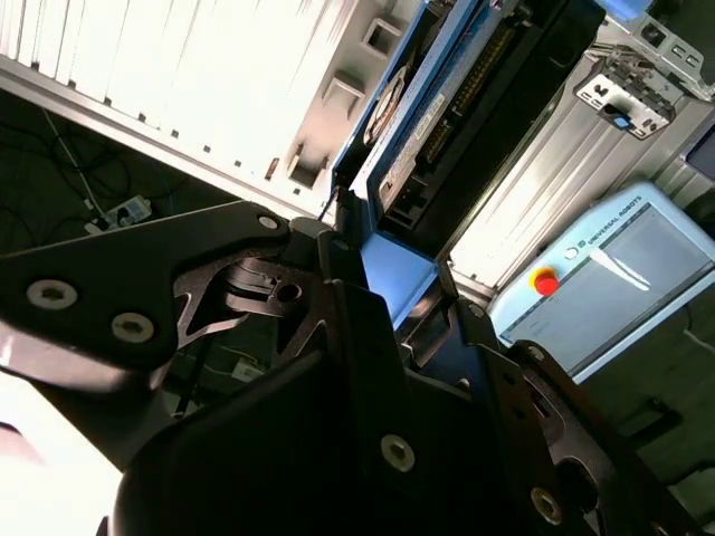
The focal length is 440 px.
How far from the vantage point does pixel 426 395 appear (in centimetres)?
8.9

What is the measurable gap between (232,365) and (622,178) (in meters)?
1.543

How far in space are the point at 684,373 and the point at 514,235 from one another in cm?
180.6

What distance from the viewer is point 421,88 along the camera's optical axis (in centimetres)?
13.8

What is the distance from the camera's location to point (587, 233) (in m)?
0.563

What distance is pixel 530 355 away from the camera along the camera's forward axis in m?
0.120

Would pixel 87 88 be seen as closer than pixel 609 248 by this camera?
Yes

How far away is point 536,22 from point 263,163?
0.467m

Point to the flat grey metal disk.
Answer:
(388, 103)

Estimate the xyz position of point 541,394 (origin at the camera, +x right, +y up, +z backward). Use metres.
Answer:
(0.048, -0.033, -0.113)

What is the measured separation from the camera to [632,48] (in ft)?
1.158

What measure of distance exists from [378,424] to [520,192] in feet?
1.827

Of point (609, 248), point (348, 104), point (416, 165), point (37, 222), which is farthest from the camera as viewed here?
point (37, 222)

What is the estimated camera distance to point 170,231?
90mm

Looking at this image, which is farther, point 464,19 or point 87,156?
point 87,156

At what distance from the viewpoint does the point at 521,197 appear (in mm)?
574

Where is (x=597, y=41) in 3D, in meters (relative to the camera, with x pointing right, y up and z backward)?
(0.221, 0.205, -0.401)

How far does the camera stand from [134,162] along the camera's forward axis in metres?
1.352
